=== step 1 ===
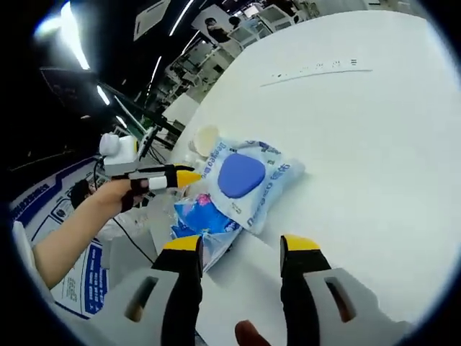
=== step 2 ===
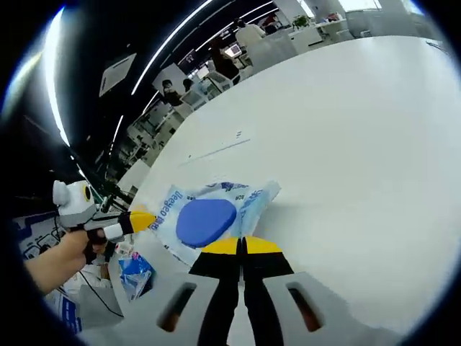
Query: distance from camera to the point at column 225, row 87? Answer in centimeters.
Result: Approximately 246.2 cm
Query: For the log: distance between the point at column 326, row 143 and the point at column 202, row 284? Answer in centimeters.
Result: Approximately 21.3 cm
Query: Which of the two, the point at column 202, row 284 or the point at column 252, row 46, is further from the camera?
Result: The point at column 252, row 46
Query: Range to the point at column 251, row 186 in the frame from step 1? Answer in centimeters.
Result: Approximately 21.0 cm
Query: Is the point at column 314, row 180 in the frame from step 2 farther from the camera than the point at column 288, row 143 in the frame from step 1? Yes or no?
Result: No
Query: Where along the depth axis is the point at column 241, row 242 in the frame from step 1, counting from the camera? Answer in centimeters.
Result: Approximately 19.9 cm
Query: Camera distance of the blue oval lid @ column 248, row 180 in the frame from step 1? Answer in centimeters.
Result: Approximately 21.9 cm
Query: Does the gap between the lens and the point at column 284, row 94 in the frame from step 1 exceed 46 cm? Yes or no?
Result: No
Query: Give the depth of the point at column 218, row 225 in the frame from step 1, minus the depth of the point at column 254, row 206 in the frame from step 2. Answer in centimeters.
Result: 8.7 cm
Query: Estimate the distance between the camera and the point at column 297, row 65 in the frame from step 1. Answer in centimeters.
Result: Approximately 29.7 cm
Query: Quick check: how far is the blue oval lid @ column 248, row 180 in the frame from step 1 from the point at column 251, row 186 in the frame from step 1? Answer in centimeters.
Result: Approximately 1.2 cm
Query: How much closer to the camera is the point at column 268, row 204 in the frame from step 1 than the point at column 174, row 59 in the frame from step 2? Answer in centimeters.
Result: 394.5 cm
